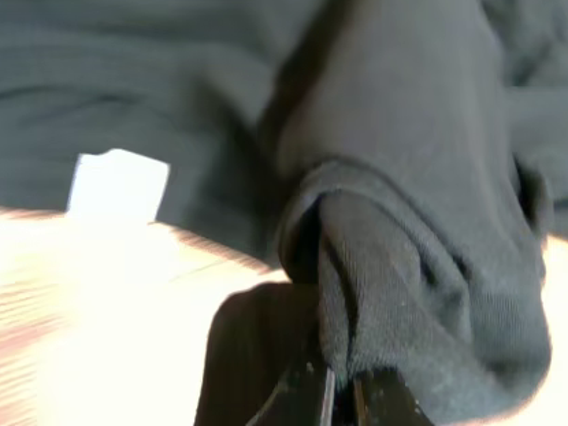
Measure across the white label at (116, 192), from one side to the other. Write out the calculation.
Physical size ≈ 3.6 cm
Edge pixels: (111, 220), (125, 150)
Size in the image = √((125 − 111)² + (220 − 150)²) = 71 px
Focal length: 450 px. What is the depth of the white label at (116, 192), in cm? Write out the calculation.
Depth = focal length × physical size / size in the image = 450 × 3.6 / 71 = 22.8 cm
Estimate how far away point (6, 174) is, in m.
0.203
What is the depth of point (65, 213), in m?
0.213
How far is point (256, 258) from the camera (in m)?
0.254
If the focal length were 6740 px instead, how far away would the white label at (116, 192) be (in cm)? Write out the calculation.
Depth = focal length × physical size / size in the image = 6740 × 3.6 / 71 = 341.7 cm
